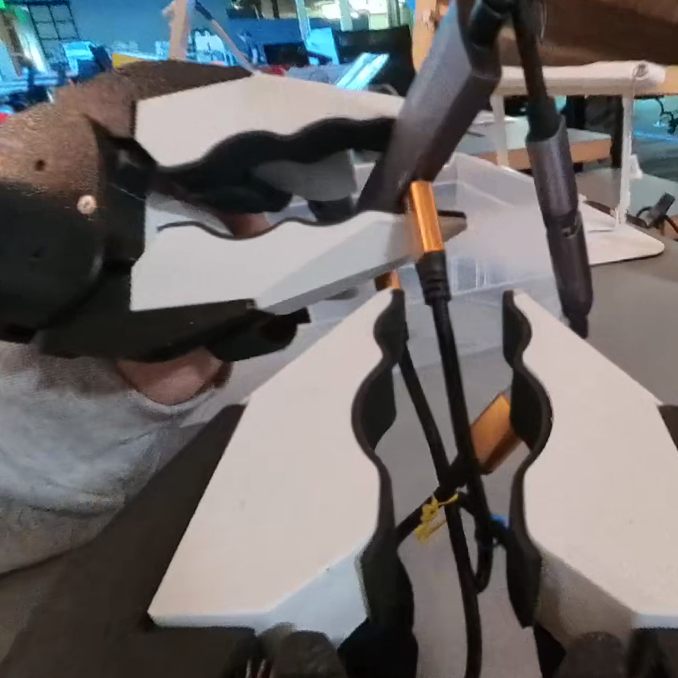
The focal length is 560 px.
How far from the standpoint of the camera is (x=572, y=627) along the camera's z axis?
0.07 metres

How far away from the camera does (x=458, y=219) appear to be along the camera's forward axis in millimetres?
156

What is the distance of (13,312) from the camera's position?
195mm

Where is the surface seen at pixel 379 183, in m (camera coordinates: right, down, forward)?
(0.014, -0.045, 0.161)

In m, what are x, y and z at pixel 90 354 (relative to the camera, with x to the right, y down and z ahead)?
(-0.071, 0.005, 0.188)

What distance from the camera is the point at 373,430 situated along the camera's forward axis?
0.344 ft

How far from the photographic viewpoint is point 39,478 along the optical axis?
27.5 centimetres

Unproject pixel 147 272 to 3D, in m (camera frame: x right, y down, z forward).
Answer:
(-0.054, -0.020, 0.184)

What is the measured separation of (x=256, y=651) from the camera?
66 mm

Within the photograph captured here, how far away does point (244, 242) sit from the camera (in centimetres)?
17.2

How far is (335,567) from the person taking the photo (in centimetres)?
7.0

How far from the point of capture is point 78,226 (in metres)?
0.19
